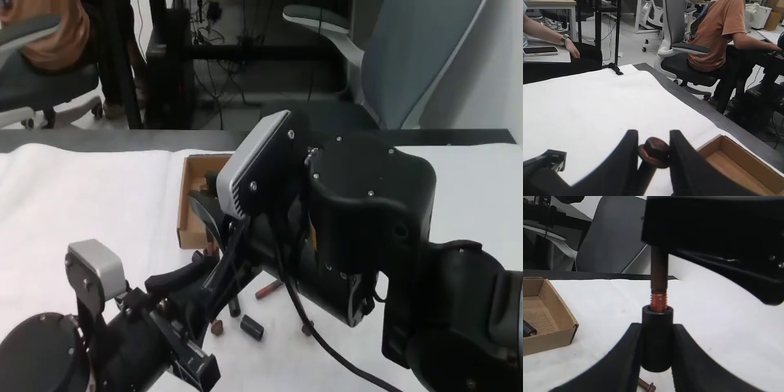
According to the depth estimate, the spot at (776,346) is 63.5 cm from the camera.
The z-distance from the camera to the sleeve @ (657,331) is 10.4 cm.
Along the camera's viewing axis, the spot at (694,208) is 8.7 cm out.
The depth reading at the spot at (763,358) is 53.5 cm.
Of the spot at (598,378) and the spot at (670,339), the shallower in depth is the spot at (598,378).
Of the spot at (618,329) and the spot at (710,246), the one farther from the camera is the spot at (618,329).
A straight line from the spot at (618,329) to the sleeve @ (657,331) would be 32.5 cm long.
